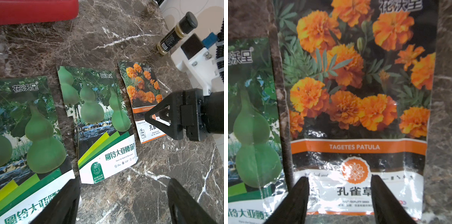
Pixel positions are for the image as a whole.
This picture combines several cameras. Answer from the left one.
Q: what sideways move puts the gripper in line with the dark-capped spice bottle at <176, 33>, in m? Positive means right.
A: 0.142
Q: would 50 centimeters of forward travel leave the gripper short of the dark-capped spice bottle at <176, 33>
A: No.
